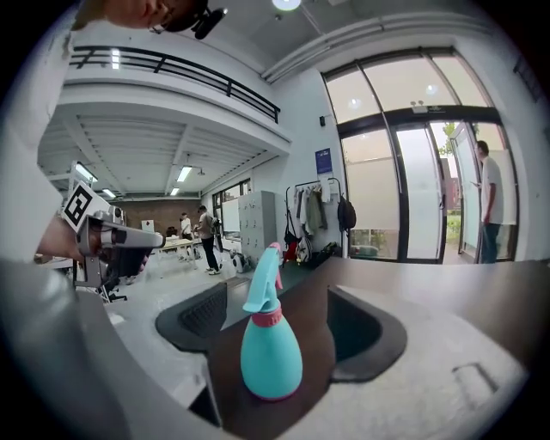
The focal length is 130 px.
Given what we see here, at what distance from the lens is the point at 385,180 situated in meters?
1.763

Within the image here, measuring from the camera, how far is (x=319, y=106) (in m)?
2.027

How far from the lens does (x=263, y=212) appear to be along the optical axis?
8.965 ft

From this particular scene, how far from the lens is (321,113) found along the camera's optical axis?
2.020 meters

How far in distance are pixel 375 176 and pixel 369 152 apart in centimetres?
45.1

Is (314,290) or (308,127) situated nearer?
(314,290)

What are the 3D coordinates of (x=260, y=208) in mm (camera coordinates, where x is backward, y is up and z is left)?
(-2719, 274, 330)

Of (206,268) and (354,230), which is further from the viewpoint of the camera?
(206,268)

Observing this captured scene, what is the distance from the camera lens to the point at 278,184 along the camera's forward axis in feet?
9.541

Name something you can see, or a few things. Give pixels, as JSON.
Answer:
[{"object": "spray bottle", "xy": [270, 344]}]

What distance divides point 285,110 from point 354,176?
2201 millimetres

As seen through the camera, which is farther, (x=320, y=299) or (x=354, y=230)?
(x=354, y=230)

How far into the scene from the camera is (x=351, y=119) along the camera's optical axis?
1.885 metres

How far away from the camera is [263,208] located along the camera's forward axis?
2.731 meters

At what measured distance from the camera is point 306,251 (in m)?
2.134

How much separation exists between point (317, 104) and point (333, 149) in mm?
1108

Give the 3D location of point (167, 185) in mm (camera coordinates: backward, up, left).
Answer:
(-3640, 1254, 3779)

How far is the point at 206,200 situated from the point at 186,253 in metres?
2.978
